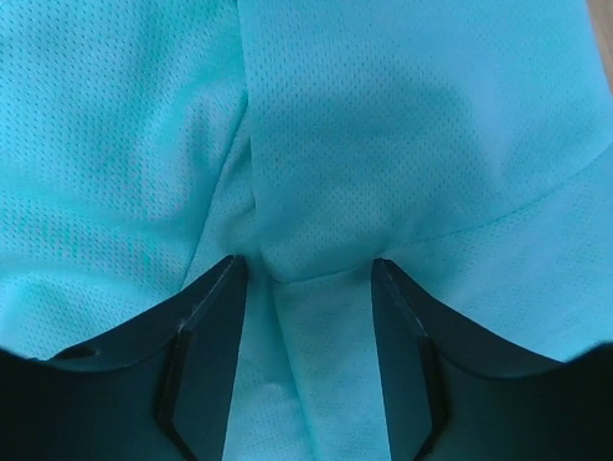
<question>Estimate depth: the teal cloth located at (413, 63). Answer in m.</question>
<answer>0.130</answer>
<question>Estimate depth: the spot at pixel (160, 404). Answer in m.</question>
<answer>0.074</answer>
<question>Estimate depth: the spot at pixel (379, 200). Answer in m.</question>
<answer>0.142</answer>
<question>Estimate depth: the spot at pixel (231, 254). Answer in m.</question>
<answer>0.147</answer>
